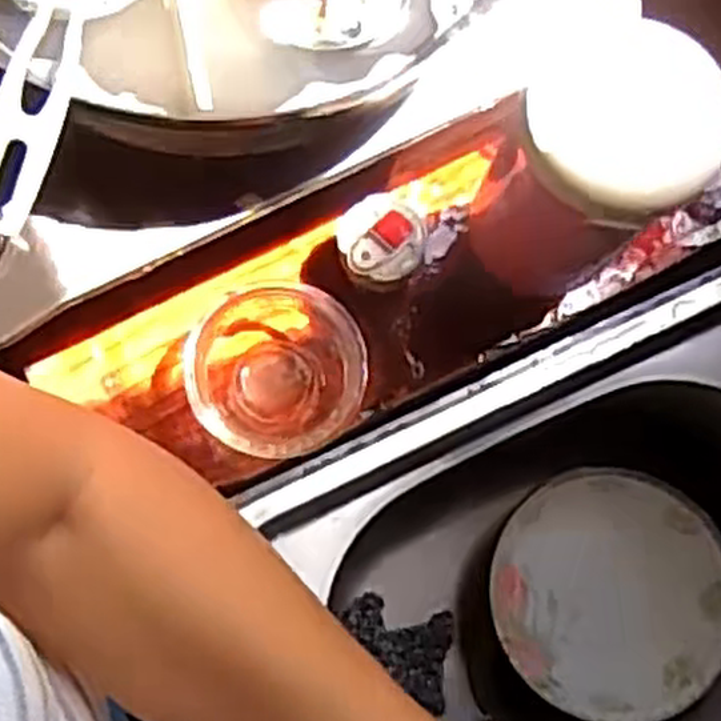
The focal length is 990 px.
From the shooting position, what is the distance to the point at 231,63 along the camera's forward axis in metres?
0.476

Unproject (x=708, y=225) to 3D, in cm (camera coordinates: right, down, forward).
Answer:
(20.6, -8.0, 60.9)

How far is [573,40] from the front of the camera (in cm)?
43.9

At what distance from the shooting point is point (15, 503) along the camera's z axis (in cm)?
30.6

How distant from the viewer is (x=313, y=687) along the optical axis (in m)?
0.356

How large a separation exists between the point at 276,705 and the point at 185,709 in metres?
0.034

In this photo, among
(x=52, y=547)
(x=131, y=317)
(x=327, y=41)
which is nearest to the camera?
(x=52, y=547)

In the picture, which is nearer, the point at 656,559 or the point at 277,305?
the point at 277,305

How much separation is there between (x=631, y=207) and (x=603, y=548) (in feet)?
1.212

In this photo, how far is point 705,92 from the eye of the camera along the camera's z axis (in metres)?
0.406

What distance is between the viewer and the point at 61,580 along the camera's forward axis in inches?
13.28

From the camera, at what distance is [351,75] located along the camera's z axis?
479 millimetres

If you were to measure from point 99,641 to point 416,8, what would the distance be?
32.4 cm

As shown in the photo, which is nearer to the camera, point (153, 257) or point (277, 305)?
point (153, 257)

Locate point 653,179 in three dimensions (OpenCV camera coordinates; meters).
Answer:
(0.114, -0.071, 0.399)

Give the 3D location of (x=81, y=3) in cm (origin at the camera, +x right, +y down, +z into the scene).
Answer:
(-12.9, -16.6, 44.9)

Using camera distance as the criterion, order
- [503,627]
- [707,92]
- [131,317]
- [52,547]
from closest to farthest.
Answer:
[52,547] → [707,92] → [131,317] → [503,627]

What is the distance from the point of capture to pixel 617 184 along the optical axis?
15.75 inches

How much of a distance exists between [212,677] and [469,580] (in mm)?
373

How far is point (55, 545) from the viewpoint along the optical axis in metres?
0.335

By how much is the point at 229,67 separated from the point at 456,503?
1.180 feet

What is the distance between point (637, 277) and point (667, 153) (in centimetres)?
19.4
